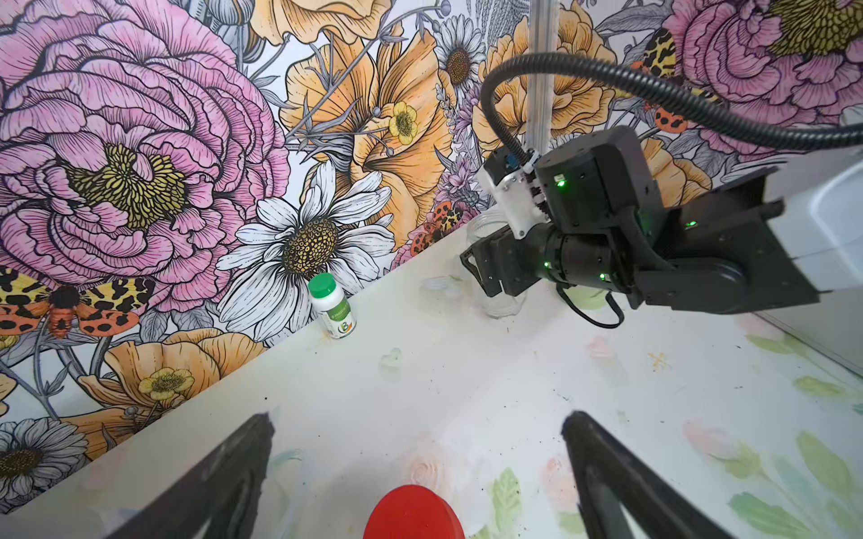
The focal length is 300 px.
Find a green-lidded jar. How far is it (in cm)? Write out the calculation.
Pixel: (331, 306)
Opposite edges: (318, 275), (344, 336)
Size in pixels = √((344 - 318)² + (336 - 275)²) = 66 px
Actual size ≈ 10.6 cm
Depth = focal length · actual size / size in pixels = 300 · 10.6 / 66 = 48.2 cm
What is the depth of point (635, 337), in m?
0.42
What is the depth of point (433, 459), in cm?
35.3
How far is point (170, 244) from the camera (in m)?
0.39
